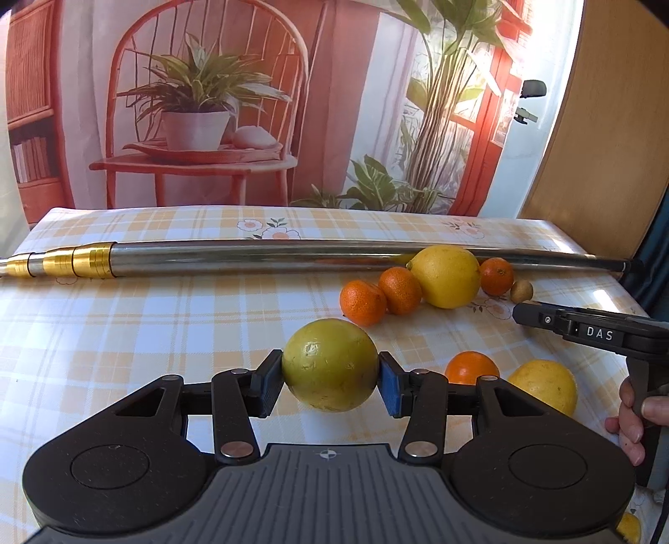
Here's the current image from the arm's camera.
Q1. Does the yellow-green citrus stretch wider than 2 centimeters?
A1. Yes.

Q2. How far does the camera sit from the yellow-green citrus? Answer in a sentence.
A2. It's 12.4 centimeters away.

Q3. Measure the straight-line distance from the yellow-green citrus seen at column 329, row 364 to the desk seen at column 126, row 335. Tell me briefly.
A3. Approximately 15.6 centimeters.

